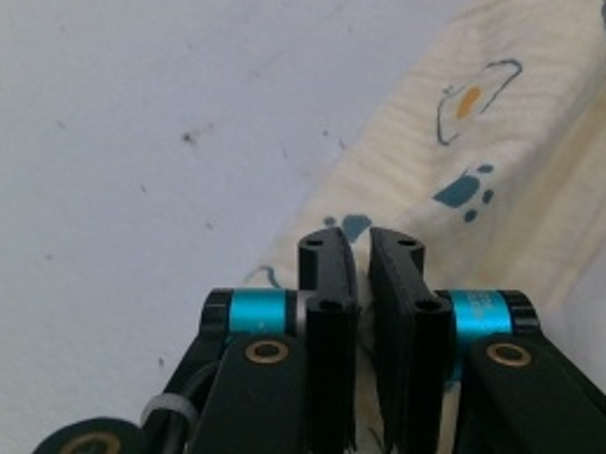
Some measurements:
farther one between pixel <427, 436> and pixel <466, 113> - Pixel <466, 113>
measured depth of pixel <417, 157> - 160 mm
pixel <167, 76> depth from viewpoint - 219 mm
distance camera to pixel <492, 291> - 86 mm
lens-to-pixel <391, 57> distance - 209 mm
